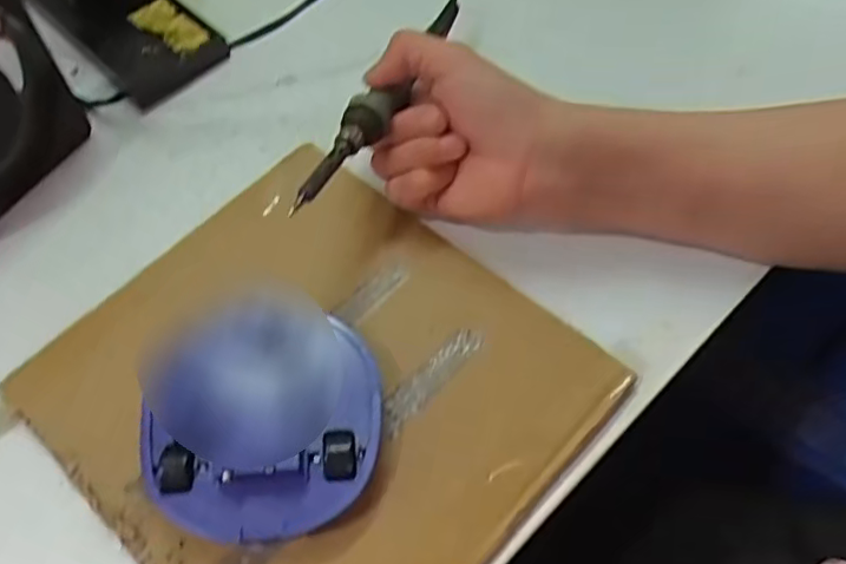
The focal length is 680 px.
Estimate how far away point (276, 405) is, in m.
0.300
